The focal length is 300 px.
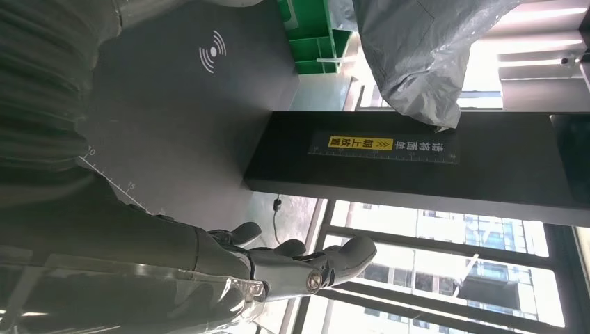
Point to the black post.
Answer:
(417, 156)

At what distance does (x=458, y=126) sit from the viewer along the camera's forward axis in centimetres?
38.7

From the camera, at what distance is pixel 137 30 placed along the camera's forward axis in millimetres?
263
